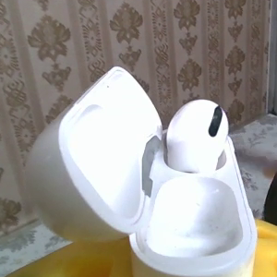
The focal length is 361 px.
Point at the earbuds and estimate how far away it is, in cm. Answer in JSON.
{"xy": [195, 135], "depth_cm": 8.3}
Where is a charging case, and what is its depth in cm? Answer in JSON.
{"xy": [190, 253], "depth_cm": 5.7}
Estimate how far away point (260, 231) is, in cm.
7.6
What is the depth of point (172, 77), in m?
0.752
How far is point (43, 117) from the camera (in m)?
0.598
